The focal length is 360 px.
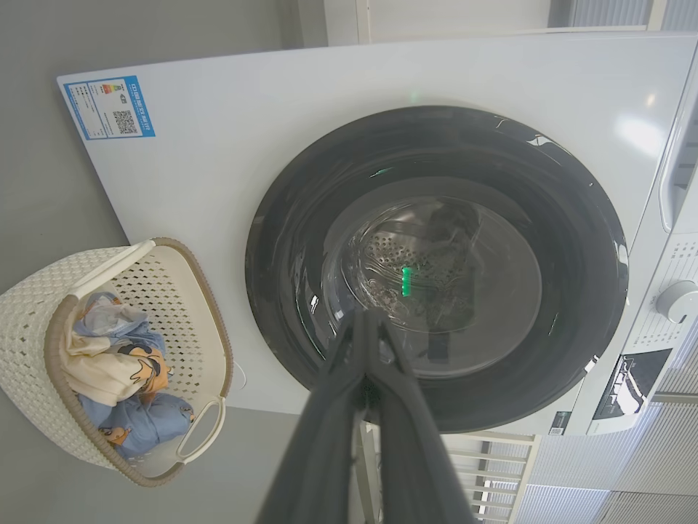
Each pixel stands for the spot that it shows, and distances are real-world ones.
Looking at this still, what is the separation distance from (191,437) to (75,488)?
14.7cm

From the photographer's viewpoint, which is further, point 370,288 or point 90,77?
point 370,288

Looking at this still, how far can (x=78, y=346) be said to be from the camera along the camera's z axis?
40.8 cm

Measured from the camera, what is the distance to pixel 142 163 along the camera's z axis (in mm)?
447

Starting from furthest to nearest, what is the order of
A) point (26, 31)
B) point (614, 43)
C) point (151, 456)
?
point (151, 456)
point (26, 31)
point (614, 43)

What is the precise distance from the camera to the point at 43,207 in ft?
1.40

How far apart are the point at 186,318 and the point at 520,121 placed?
1.690 ft

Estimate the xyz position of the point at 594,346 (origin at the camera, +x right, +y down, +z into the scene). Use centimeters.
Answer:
(29.8, 10.4, 41.4)

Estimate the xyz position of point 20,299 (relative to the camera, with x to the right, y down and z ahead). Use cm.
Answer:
(-32.4, 3.7, 36.7)

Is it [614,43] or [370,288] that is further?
[370,288]

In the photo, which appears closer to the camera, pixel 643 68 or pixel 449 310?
pixel 643 68

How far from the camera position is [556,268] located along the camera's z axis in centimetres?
39.9

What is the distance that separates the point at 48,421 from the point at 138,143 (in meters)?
0.31

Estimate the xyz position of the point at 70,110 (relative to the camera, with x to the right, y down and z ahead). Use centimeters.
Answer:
(-32.5, -17.7, 42.6)

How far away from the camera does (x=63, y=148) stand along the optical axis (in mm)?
447

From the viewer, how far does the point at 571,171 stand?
31.1 centimetres

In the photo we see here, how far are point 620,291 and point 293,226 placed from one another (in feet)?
1.21

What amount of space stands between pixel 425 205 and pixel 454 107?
5.69 inches

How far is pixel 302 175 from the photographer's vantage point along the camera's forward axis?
0.38 meters

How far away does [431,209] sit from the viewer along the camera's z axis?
0.45 meters

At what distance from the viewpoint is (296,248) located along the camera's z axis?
0.44m

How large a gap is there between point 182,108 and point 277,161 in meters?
0.12

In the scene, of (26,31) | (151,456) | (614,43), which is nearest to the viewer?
(614,43)
